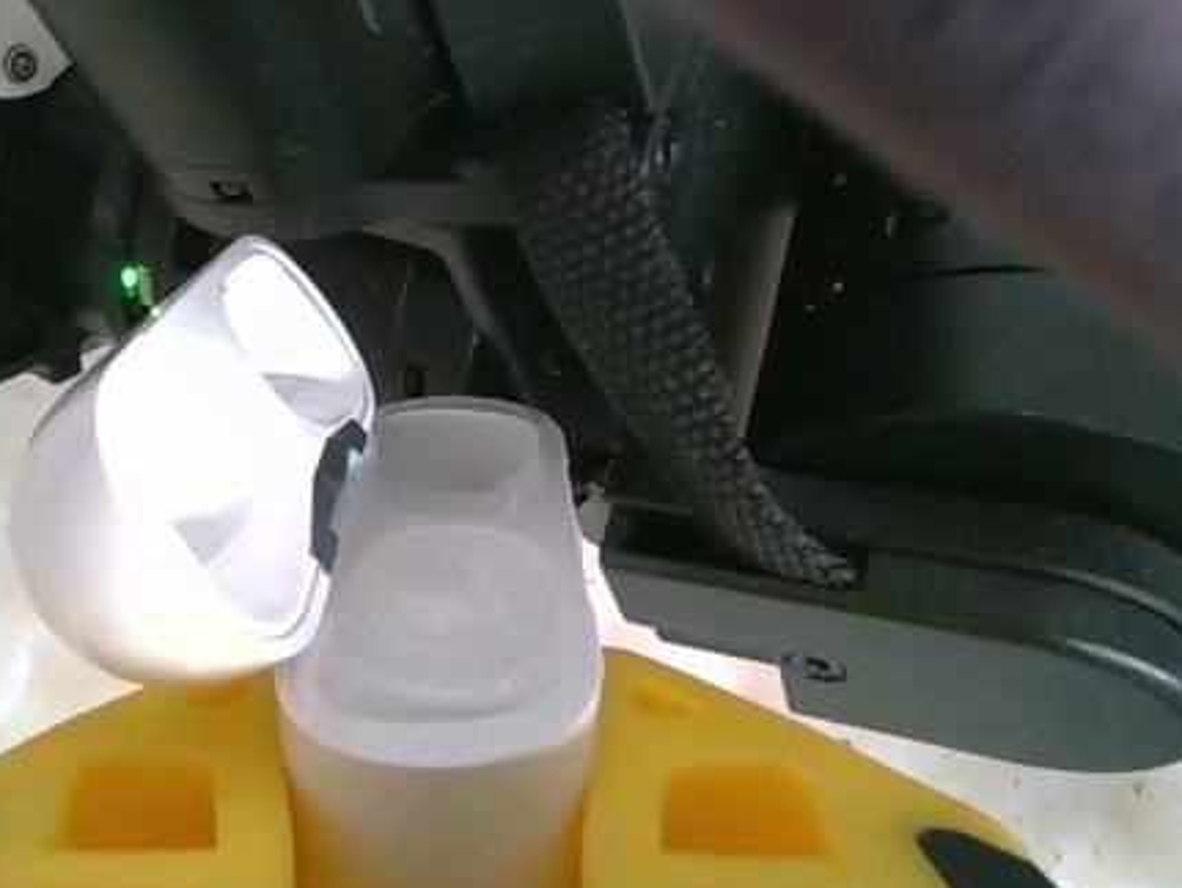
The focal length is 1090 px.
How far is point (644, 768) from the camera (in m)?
0.07
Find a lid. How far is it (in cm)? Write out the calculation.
Location: (166, 485)
Edge pixels: (97, 364), (323, 608)
Size in the image = sqrt((323 - 97)^2 + (608 - 364)^2) = 333 px
True size ≈ 2.2 cm
Depth = focal length * true size / size in the image = 1090 * 2.2 / 333 = 7.2 cm
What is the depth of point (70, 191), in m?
0.18
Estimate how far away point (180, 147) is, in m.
0.11
